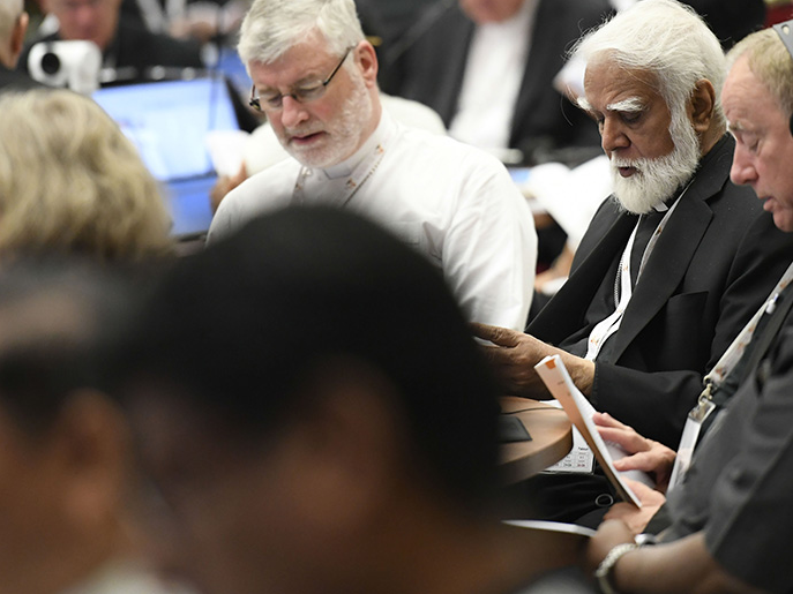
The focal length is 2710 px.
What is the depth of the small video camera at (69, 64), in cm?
942.2
